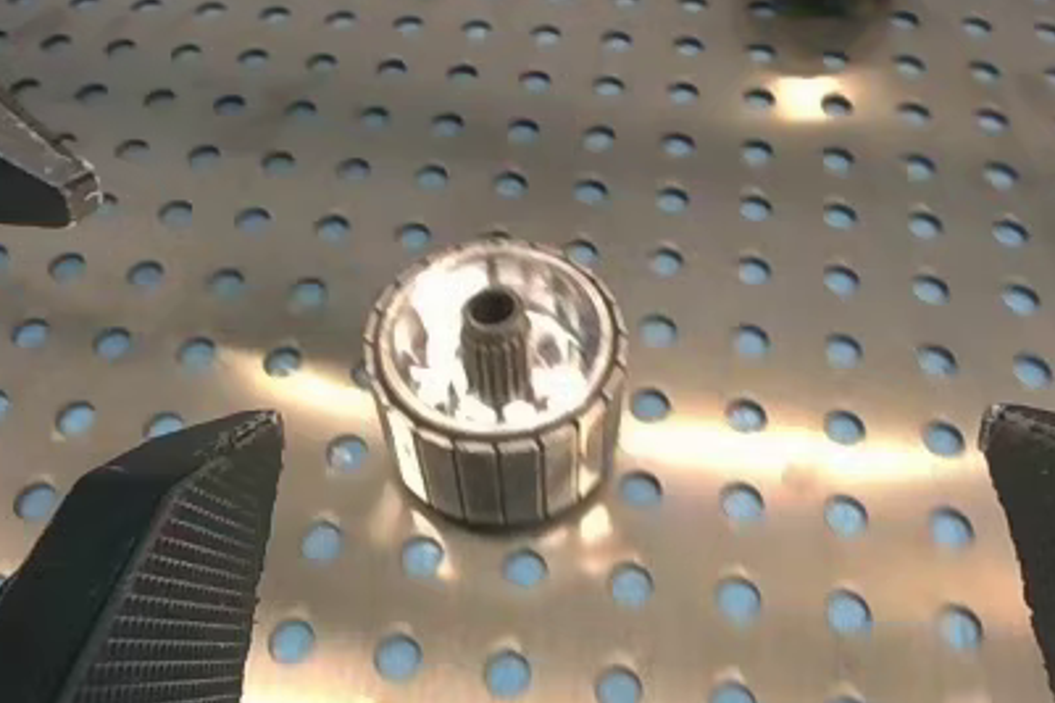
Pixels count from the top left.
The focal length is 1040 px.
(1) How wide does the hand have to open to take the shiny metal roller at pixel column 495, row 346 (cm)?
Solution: 3.8 cm
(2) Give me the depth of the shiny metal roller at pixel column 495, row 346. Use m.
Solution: 0.153 m
